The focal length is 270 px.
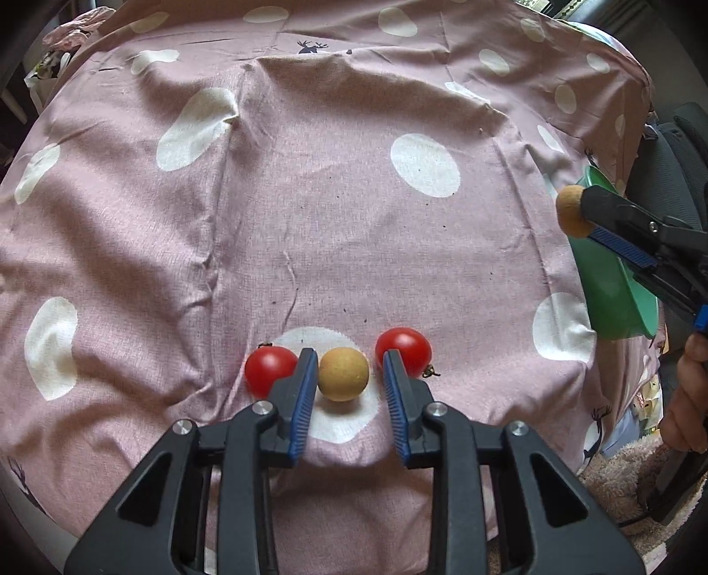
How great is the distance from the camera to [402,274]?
0.169 metres

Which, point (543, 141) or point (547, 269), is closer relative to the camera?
point (547, 269)

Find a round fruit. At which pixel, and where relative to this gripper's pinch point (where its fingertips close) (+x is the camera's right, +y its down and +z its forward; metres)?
[343, 374], offset (-0.005, 0.002, -0.016)

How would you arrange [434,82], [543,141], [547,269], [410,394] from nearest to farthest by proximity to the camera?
[410,394]
[547,269]
[434,82]
[543,141]

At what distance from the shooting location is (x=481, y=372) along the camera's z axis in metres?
0.162

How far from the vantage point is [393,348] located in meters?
0.119

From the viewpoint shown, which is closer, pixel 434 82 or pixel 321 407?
pixel 321 407

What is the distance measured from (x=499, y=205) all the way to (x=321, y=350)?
19.8 cm

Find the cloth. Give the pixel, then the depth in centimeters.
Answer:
(336,186), 17.5 centimeters

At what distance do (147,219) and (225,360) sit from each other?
8.9 centimetres

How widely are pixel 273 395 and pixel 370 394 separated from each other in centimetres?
6.3

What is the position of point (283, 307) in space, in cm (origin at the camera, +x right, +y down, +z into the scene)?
(-3.9, 0.9, 14.3)

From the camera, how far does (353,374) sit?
0.115 meters

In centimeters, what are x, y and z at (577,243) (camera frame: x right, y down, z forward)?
(20.7, -4.4, 18.7)

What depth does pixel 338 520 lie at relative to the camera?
108 mm

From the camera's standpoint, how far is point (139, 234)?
104 mm

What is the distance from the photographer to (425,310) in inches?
6.55

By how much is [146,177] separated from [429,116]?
243mm

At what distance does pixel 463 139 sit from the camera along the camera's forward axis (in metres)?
0.228
